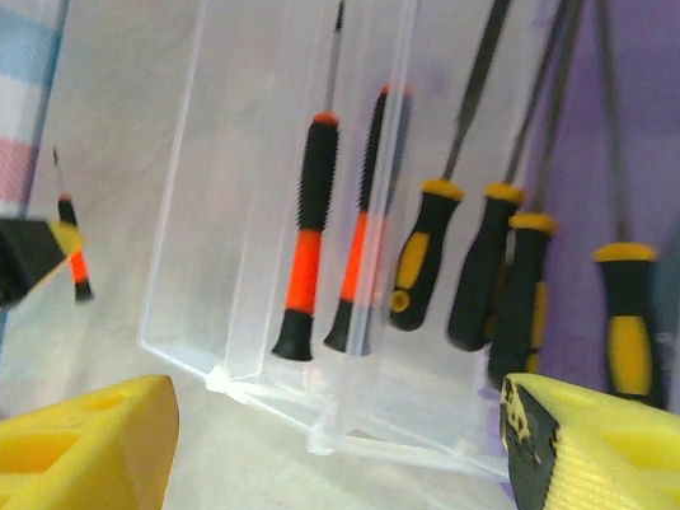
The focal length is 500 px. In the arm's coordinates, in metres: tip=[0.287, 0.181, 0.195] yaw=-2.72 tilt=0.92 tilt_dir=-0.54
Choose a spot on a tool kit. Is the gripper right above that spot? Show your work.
Tool kit: pixel (458, 154)
Going straight down, the gripper lands at: (505, 372)
Offset right in the picture: about -0.014 m
Offset up in the picture: about 0.083 m
Picture right, in the arm's axes = (cos(yaw), sin(yaw)) = (cos(-2.72), sin(-2.72)) = (-0.912, -0.409)
Picture up, in the arm's axes = (-sin(yaw), cos(yaw)) = (0.409, -0.912)
Move = offset right * picture right + offset up * picture up = -0.014 * (-0.912, -0.409) + 0.083 * (0.409, -0.912) = (0.047, -0.070) m
Goal = tip + move = (0.287, 0.181) + (0.047, -0.070) = (0.334, 0.111) m
Distance to move = sqrt(0.047^2 + (-0.070)^2) = 0.084 m
Lined up (within 0.02 m)? 0.084 >= 0.02, so no
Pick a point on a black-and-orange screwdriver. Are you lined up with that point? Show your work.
Black-and-orange screwdriver: pixel (291, 345)
Going straight down, the gripper lands at: (505, 372)
Offset right in the picture: about -0.068 m
Offset up in the picture: about 0.010 m
Picture right, in the arm's axes = (cos(yaw), sin(yaw)) = (cos(-2.72), sin(-2.72)) = (-0.912, -0.409)
Picture up, in the arm's axes = (-sin(yaw), cos(yaw)) = (0.409, -0.912)
Move = offset right * picture right + offset up * picture up = -0.068 * (-0.912, -0.409) + 0.010 * (0.409, -0.912) = (0.066, 0.019) m
Goal = tip + move = (0.287, 0.181) + (0.066, 0.019) = (0.353, 0.200) m
Distance to move = sqrt(0.066^2 + 0.019^2) = 0.069 m
Lined up (within 0.02 m)? 0.069 >= 0.02, so no
